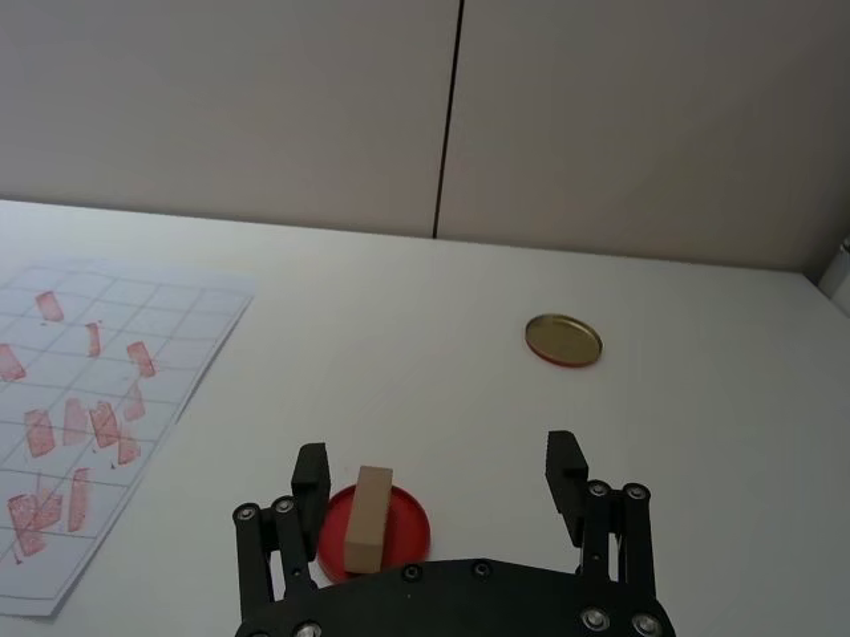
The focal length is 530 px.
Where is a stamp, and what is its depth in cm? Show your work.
Pixel: (371, 519)
Opposite edges: (350, 517), (385, 522)
Span in pixels = √((385 - 350)² + (522 - 517)²) = 35 px
Actual span ≈ 1.8 cm
Depth = focal length × actual span / span in pixels = 530 × 1.8 / 35 = 27.3 cm
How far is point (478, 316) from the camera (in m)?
0.470
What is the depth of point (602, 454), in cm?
36.3
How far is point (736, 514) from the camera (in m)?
0.333
